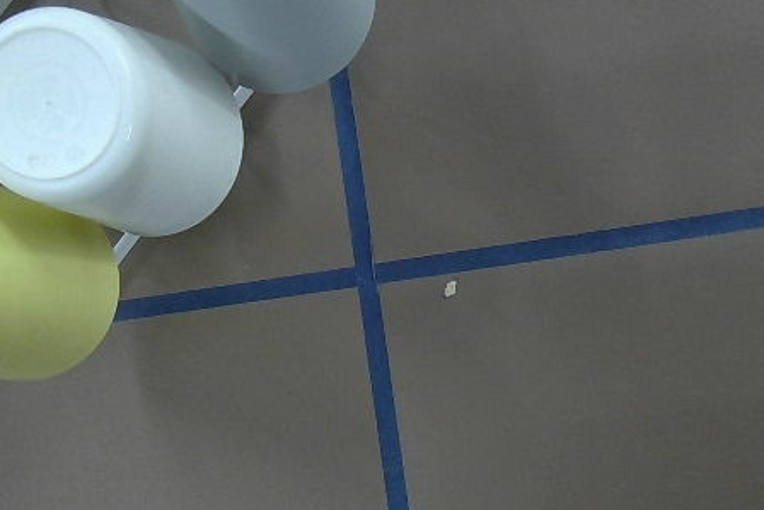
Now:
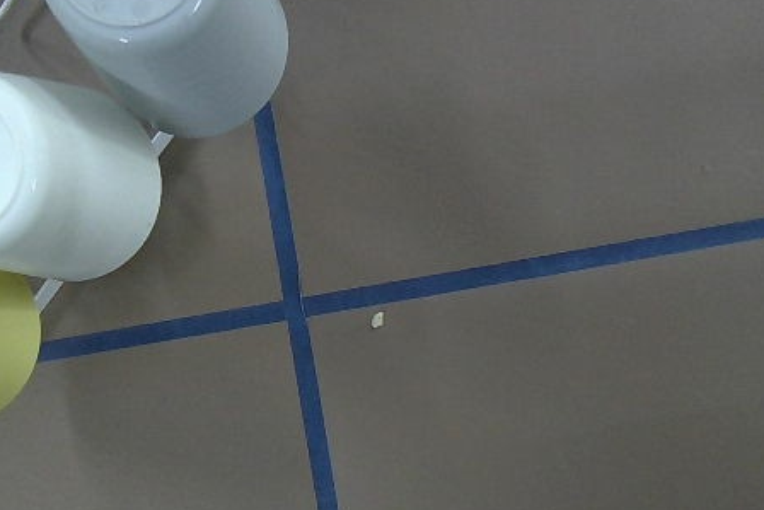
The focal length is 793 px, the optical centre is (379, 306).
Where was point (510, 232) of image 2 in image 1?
[590, 202]
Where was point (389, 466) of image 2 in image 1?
[458, 437]
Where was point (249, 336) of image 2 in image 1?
[320, 302]
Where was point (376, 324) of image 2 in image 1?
[448, 293]
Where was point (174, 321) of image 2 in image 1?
[245, 284]
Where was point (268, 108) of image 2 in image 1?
[345, 73]
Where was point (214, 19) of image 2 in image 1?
out of view
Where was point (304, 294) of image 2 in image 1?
[376, 260]
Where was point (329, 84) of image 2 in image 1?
[408, 47]
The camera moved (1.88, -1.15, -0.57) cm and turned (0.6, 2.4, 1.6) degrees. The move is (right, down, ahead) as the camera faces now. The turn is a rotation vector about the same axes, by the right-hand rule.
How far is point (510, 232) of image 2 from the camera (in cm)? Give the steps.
Same point in image 1: (590, 202)
Lens distortion: small
Corrected for the turn = (590, 202) rotated by (-0.6, -2.4, -1.6) degrees = (552, 206)
Parallax in x = 552 - 510 = 42 px
Pixels from centre = 552 - 379 = 173 px
Depth = (focal length * move right - pixels from centre * move ahead) / parallax = (793 * 1.88 - 173 * (-0.57)) / 42 = (1490.84 - (-98.61)) / 42 = 1589.45 / 42 = 37.8 cm
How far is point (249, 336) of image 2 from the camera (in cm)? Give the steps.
Same point in image 1: (320, 302)
Lens distortion: small
Corrected for the turn = (320, 302) rotated by (-0.6, -2.4, -1.6) degrees = (287, 312)
Parallax in x = 287 - 249 = 38 px
Pixels from centre = 287 - 379 = -92 px
Depth = (focal length * move right - pixels from centre * move ahead) / parallax = (793 * 1.88 - (-92) * (-0.57)) / 38 = (1490.84 - 52.44) / 38 = 1438.4 / 38 = 37.9 cm
